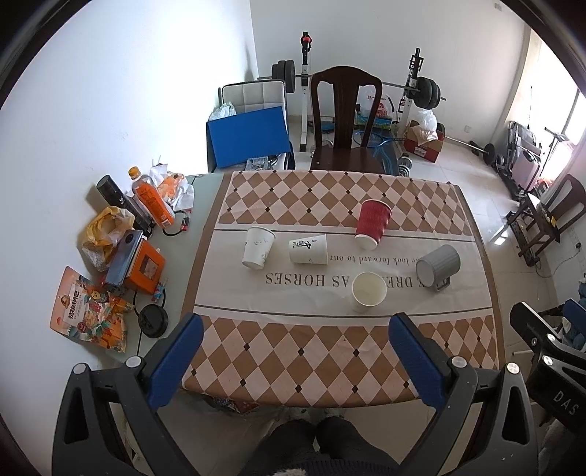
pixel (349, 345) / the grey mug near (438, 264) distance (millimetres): 282
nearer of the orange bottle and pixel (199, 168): orange bottle
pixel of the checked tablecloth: (293, 352)
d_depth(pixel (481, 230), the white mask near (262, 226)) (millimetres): White mask not visible.
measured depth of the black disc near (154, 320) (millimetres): 472
